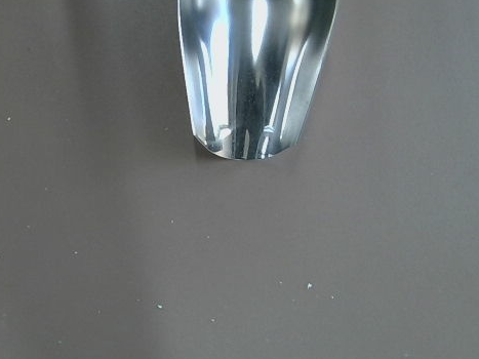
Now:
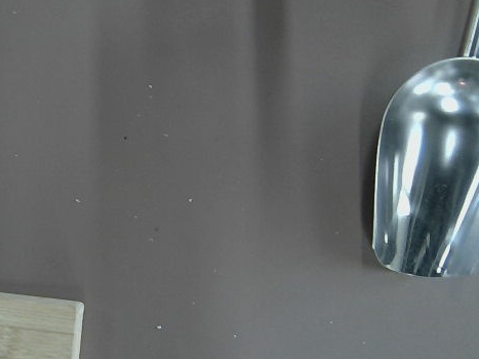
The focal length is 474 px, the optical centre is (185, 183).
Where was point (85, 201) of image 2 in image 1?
out of view
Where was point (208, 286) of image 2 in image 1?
[41, 206]
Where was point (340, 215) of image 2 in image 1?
[166, 111]
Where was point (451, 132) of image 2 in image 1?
[256, 2]
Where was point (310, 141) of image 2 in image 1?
[125, 37]
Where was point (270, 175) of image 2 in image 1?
[89, 80]
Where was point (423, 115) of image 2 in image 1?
out of view
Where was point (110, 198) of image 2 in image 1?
out of view
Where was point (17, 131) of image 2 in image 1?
out of view
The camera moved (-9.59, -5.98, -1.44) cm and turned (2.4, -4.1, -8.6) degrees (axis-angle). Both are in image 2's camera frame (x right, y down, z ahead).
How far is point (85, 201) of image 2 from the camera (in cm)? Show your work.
Same point in image 1: out of view, so can't triangulate
Depth ≈ 36.1 cm
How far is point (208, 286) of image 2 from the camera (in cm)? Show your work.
Same point in image 1: (41, 206)
Lens distortion: small
With the camera's turn undone = (41, 206) rotated by (-2.4, 4.1, 8.6) degrees = (74, 206)
Shift in x = 74 - 208 = -134 px
Pixels from centre = 74 - 185 = -111 px
Depth = (focal length · move right - pixels from centre · move ahead) / shift = (474 · (-9.59) - (-111) · (-1.44)) / (-134) = (-4545.66 - 159.84) / (-134) = -4705.5 / (-134) = 35.1 cm
